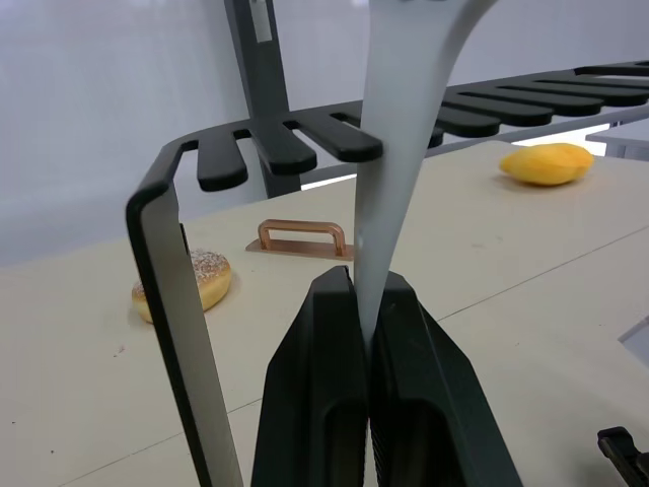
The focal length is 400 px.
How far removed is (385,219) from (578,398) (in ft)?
0.735

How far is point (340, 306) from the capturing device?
0.070 meters

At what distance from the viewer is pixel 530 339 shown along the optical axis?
0.268 m

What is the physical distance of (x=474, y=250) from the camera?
1.293ft

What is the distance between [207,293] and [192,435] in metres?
0.285

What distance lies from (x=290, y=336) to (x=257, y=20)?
714 millimetres

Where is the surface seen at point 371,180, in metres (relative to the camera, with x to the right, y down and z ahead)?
(0.008, -0.010, 0.065)

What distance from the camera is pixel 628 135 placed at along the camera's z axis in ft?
2.838

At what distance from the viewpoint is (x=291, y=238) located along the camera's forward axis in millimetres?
462

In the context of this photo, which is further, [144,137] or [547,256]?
[144,137]

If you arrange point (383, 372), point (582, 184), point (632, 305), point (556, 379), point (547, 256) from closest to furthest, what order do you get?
point (383, 372), point (556, 379), point (632, 305), point (547, 256), point (582, 184)

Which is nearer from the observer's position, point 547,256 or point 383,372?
point 383,372

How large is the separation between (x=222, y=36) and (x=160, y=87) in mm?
144

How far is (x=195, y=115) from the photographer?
0.720 m

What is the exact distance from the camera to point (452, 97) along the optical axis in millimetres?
87

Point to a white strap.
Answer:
[404, 132]

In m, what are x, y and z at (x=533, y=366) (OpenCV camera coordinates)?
(0.132, 0.079, 0.244)

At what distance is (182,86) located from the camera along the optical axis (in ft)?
2.296
